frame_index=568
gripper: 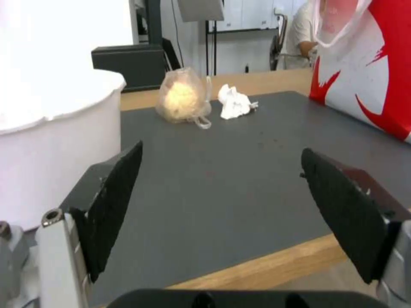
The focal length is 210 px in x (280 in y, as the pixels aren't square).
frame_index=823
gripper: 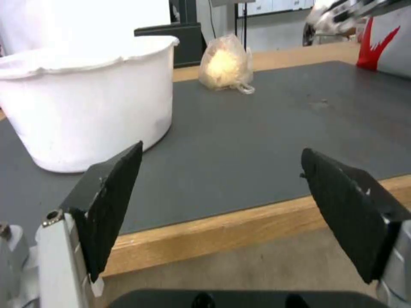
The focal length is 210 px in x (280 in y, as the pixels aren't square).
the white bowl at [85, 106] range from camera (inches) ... 7.7
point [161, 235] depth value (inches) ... 6.6
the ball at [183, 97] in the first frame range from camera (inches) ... 16.0
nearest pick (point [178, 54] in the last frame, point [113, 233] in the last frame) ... point [113, 233] in the last frame
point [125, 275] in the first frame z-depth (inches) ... 6.9
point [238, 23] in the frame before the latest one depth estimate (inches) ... 116.9
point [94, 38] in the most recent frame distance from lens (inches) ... 28.5
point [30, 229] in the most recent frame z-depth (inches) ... 6.8
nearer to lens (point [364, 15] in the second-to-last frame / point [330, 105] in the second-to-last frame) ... point [364, 15] in the second-to-last frame
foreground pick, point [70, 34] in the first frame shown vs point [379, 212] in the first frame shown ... point [379, 212] in the first frame shown
